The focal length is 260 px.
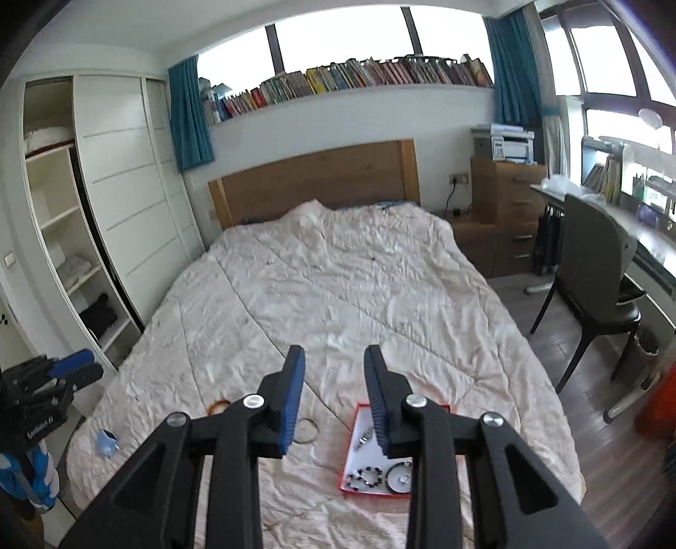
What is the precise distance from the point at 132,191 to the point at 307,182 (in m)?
1.24

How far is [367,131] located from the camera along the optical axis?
5.250ft

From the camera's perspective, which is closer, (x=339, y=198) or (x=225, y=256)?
(x=225, y=256)

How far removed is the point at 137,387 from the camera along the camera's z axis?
0.68 m

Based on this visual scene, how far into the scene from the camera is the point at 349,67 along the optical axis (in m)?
1.35

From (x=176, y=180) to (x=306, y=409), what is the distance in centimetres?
200.0

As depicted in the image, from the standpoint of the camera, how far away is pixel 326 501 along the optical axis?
368 mm

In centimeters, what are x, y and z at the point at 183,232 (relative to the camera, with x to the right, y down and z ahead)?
(-120.3, -41.7, 178.9)

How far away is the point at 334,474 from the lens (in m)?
0.42

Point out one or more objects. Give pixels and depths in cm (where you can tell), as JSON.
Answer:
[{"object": "thin metal bangle", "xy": [306, 431]}, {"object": "white wardrobe", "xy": [127, 190], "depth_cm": 115.3}, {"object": "dark bead bracelet", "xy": [366, 477]}, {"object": "orange bangle", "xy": [218, 406]}]

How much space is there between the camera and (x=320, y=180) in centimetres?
175.5

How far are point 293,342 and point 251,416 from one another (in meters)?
0.74

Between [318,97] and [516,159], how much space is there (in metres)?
1.46

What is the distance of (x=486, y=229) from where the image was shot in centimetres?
151.1

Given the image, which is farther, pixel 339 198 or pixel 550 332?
pixel 339 198

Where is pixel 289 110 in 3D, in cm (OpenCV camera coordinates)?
(-32.3, -124.9, 154.7)

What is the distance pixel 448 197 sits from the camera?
1.81 meters

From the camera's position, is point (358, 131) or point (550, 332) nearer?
point (550, 332)
